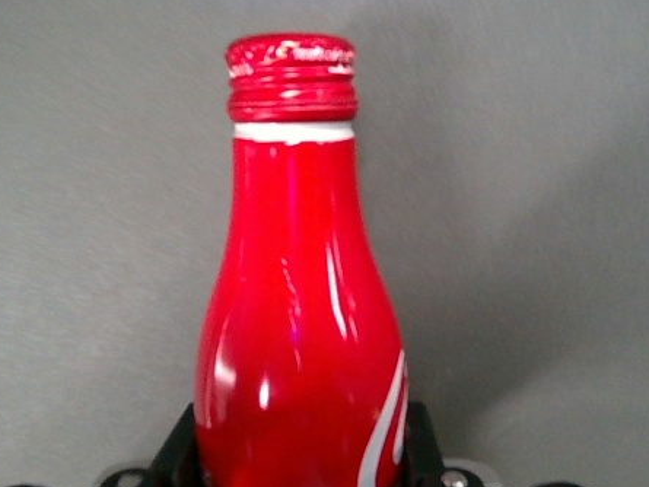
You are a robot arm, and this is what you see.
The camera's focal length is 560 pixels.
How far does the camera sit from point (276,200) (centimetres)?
11.6 cm
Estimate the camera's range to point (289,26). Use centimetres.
15.2 cm
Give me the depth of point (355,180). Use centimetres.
12.3 cm
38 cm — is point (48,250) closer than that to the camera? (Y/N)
Y
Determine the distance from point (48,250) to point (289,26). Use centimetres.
9.7 cm
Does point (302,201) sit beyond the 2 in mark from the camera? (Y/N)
Y
